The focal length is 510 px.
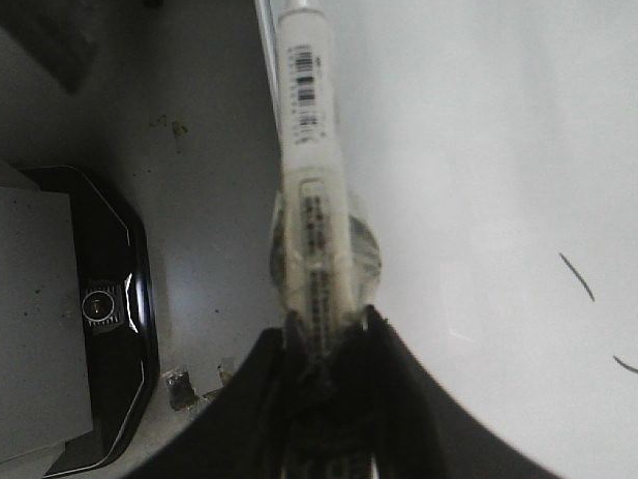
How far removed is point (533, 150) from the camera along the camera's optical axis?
28.3 centimetres

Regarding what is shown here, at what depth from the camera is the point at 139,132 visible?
1053mm

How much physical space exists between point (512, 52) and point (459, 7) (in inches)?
1.88

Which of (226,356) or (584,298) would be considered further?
(226,356)

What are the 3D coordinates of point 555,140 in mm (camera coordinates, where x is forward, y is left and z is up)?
(274, -127, 53)

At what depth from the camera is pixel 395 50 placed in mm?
344

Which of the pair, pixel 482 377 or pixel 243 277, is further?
pixel 243 277

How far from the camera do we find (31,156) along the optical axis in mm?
1004

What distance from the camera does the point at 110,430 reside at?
86.2 centimetres

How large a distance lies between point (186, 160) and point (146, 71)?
0.676 ft

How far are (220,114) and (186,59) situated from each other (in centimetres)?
13.8

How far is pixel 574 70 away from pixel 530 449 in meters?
0.209

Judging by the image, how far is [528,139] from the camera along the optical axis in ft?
0.931

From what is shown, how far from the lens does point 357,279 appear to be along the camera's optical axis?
12.1cm

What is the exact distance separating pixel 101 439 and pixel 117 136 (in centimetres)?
57.4

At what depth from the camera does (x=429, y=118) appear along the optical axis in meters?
0.328

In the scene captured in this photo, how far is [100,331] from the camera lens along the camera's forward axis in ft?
2.812

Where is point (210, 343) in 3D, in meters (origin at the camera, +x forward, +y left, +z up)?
(1.028, 0.217, -0.209)

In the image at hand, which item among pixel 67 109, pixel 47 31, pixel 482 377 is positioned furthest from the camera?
pixel 67 109

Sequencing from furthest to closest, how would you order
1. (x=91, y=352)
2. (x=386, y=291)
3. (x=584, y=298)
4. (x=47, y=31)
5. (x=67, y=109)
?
1. (x=67, y=109)
2. (x=91, y=352)
3. (x=386, y=291)
4. (x=584, y=298)
5. (x=47, y=31)

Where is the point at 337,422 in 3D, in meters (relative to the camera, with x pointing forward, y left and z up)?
(0.094, -0.003, -0.033)

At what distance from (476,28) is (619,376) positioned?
207 millimetres

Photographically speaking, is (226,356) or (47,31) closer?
(47,31)
